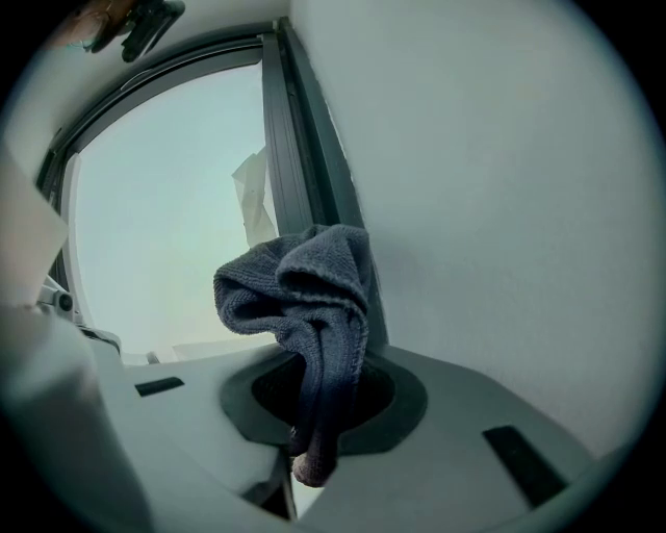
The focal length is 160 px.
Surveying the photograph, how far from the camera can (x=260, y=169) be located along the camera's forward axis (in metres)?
0.22

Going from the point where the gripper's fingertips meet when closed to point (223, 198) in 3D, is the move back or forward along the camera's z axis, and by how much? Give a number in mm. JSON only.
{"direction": "forward", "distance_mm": 153}

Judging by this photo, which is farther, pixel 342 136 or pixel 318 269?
pixel 342 136

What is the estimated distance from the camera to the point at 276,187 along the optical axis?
0.468ft

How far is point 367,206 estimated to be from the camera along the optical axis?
0.11m

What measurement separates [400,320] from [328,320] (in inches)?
2.34

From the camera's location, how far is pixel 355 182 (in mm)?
113

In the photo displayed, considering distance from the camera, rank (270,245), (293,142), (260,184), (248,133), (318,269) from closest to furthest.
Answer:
1. (318,269)
2. (270,245)
3. (293,142)
4. (260,184)
5. (248,133)

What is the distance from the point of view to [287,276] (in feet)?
0.26

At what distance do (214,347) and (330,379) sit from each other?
34.6 centimetres

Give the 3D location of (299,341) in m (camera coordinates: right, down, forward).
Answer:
(-0.018, 0.041, 0.076)

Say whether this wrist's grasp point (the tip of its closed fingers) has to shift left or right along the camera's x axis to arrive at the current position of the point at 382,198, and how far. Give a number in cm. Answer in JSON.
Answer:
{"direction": "right", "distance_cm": 3.9}

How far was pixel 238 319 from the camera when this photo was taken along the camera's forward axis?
0.266 feet

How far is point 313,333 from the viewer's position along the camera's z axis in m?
0.07

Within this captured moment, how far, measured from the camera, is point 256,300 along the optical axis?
0.275 feet

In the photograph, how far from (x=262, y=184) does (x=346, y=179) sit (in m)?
0.17

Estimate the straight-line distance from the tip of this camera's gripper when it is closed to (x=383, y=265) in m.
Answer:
0.07

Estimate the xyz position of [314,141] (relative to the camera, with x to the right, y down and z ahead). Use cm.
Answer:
(-1.8, -11.7, 12.8)

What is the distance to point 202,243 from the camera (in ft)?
0.84

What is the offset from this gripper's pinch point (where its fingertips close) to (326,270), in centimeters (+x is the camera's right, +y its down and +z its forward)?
(0.4, -5.0, -3.1)

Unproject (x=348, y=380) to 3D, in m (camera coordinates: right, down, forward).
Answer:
(0.008, 0.064, 0.074)

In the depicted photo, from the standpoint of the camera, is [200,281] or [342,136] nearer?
[342,136]

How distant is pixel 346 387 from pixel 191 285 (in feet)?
1.15

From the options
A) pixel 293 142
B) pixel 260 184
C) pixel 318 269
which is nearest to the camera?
pixel 318 269

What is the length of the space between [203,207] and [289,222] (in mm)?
260

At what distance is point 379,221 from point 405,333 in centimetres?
8.1

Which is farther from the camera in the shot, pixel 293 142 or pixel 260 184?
pixel 260 184
